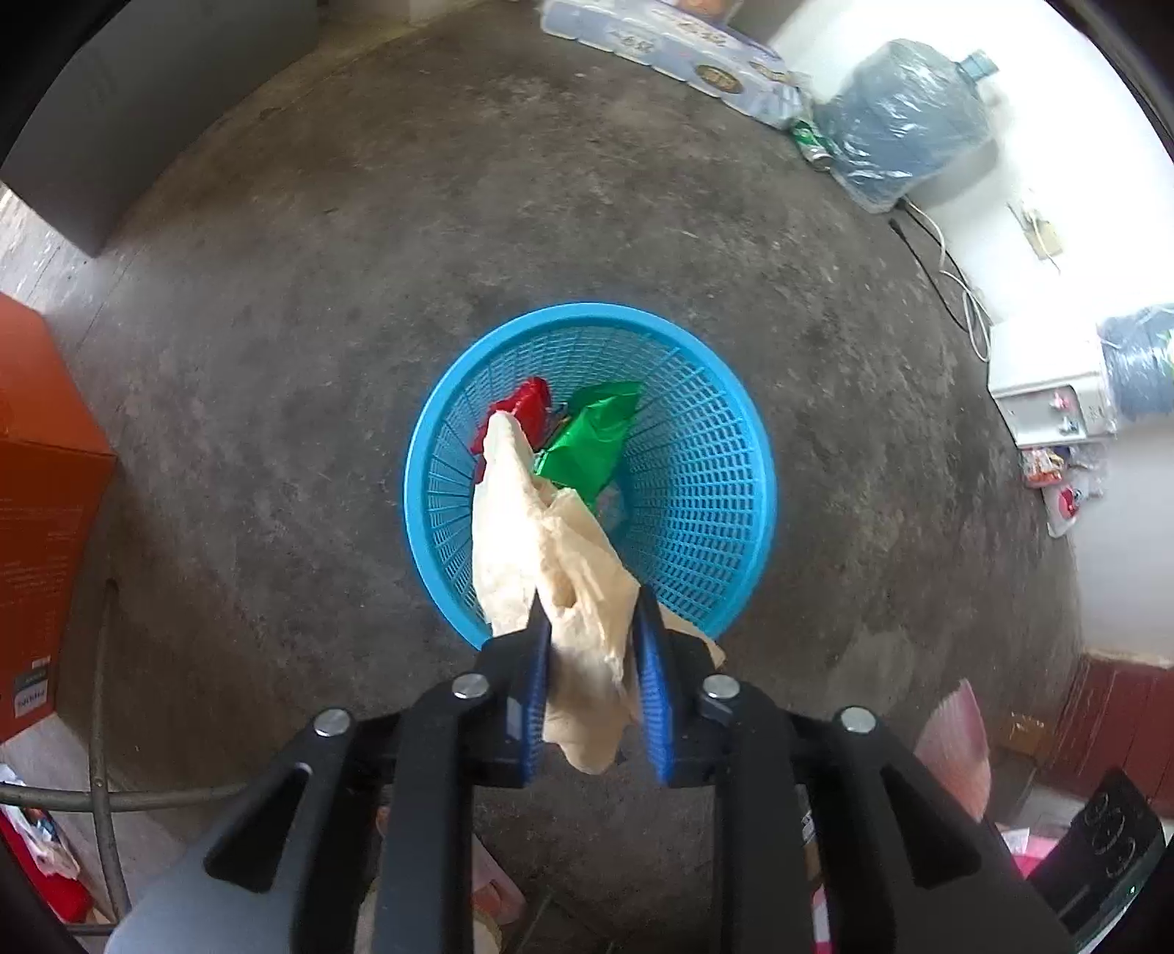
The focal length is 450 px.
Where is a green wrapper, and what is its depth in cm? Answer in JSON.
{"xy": [580, 459], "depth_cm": 35.4}
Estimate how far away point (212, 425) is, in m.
0.384
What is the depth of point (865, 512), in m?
0.618
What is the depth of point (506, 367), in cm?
30.4
